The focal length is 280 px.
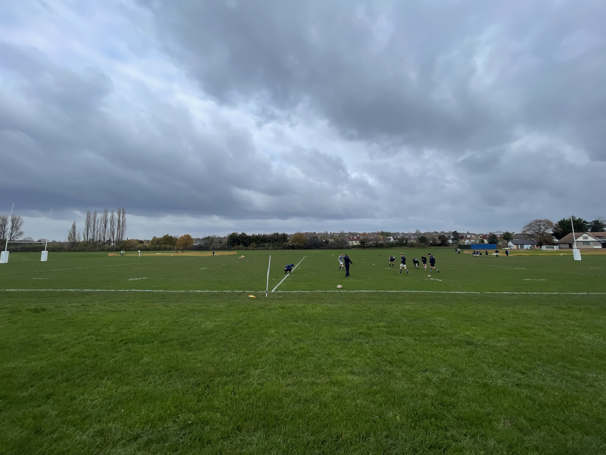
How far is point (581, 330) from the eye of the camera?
6473mm

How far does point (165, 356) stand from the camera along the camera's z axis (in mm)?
4965

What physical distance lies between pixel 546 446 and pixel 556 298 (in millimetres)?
11018

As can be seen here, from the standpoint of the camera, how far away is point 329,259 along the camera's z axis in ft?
148

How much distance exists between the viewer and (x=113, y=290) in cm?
1357

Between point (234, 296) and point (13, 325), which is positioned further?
point (234, 296)

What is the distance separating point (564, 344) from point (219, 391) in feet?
21.2

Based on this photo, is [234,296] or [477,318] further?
[234,296]

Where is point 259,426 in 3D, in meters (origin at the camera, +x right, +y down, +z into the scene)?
(-0.47, 2.17, 3.08)

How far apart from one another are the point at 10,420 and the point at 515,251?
80951 mm

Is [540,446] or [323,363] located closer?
[540,446]

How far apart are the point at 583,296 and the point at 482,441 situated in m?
12.9

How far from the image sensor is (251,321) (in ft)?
24.0

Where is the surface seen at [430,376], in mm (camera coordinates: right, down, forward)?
(1915, 2225, 4211)

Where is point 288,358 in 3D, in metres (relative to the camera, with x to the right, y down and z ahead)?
(-0.26, 2.25, 4.82)

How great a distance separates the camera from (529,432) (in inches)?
117

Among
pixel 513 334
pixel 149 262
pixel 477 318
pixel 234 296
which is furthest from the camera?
pixel 149 262

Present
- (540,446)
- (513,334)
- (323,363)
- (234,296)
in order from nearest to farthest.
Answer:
(540,446), (323,363), (513,334), (234,296)

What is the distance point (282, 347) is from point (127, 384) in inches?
98.5

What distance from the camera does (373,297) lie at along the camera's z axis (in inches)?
445

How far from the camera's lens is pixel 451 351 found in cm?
516

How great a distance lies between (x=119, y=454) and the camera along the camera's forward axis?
2.67 m

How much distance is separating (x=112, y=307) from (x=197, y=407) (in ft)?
24.9
